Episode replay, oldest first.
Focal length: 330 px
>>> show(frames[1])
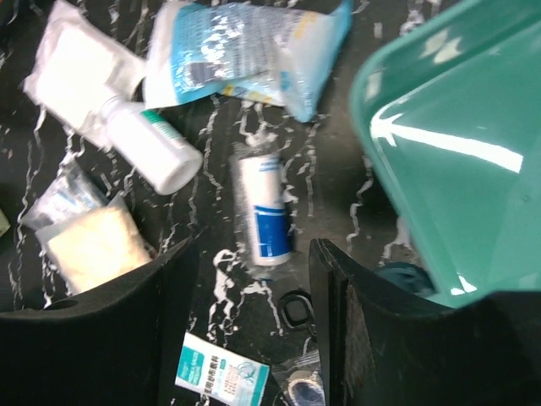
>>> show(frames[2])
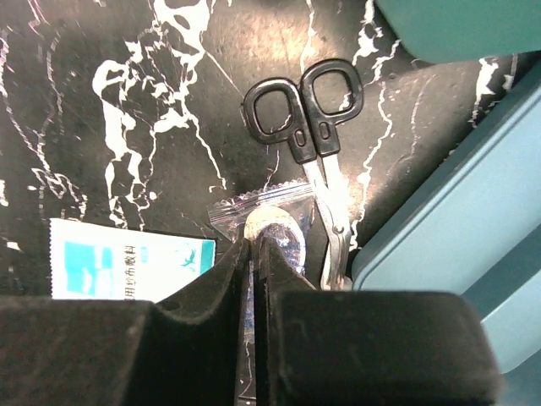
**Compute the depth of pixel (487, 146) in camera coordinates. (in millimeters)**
155

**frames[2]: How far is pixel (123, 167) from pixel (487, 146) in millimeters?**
189

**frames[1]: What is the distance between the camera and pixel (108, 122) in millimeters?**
261

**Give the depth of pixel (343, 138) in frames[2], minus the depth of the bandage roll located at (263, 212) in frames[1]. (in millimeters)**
-64

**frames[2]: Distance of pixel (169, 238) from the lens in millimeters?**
200

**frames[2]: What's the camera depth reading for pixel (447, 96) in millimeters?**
174

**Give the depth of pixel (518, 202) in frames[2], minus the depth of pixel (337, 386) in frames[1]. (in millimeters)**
97

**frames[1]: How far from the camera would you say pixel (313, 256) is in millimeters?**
136

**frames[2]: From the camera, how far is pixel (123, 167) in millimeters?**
189

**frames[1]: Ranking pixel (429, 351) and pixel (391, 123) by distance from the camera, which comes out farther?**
pixel (391, 123)

